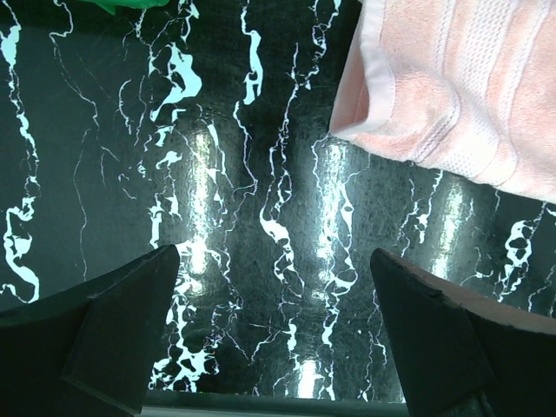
Right or left: which way to slide the gripper toward the towel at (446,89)? right
How far forward of the tool tip is the towel, along the tool axis? 12.6 cm
